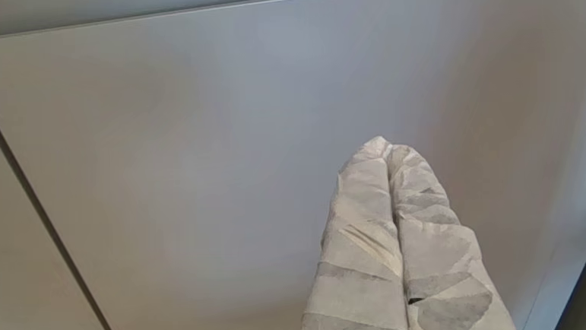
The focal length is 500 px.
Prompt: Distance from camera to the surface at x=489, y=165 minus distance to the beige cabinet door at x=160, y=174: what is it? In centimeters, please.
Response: 7.8 centimeters, approximately.

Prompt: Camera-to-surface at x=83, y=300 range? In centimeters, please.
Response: Somewhere near 38.2 centimeters.

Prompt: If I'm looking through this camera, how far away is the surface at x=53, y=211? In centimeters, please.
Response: It's roughly 32.3 centimeters from the lens.

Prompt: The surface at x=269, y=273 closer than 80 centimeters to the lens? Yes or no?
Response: yes

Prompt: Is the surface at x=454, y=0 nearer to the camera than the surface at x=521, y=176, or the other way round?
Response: That's the surface at x=454, y=0.

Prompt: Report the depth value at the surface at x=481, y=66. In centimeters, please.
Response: Approximately 33.0 centimeters.

